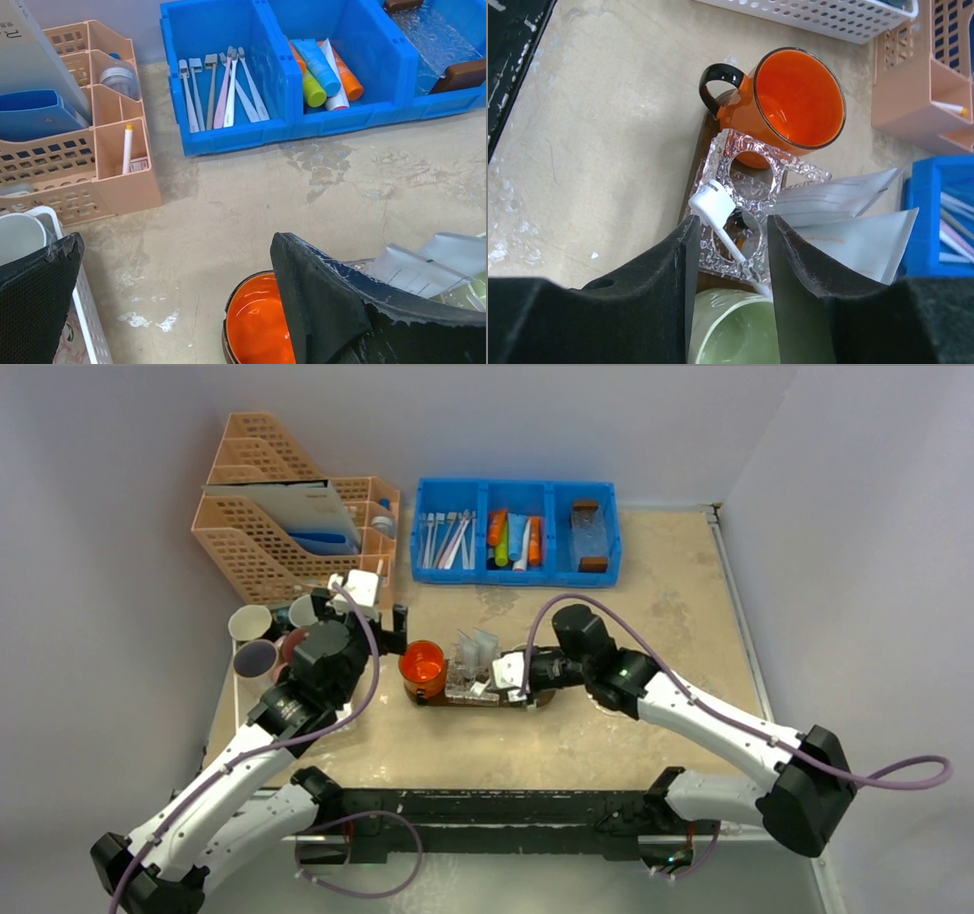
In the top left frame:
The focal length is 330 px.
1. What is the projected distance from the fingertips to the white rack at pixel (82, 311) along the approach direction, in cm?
about 3.7 centimeters
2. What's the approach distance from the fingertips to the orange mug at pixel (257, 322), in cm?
about 3.7 centimeters
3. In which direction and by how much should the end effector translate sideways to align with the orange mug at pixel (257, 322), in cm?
6.5 centimeters right
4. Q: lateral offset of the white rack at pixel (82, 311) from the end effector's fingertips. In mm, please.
103 millimeters left
